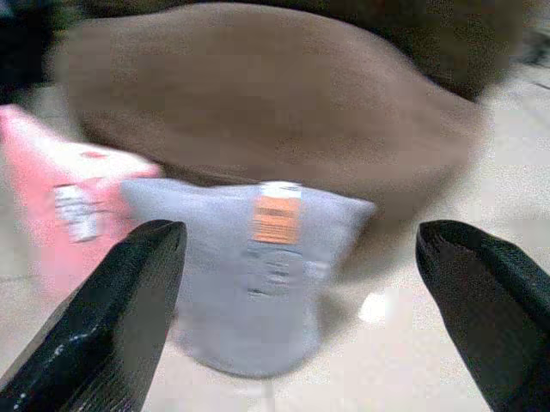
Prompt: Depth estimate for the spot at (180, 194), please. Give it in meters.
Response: 0.400

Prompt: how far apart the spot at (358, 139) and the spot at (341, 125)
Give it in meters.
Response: 0.031

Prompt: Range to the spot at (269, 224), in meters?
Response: 0.379

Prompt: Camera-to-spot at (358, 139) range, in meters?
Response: 0.477

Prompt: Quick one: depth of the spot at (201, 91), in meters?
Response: 0.496

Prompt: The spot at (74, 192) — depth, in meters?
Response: 0.449

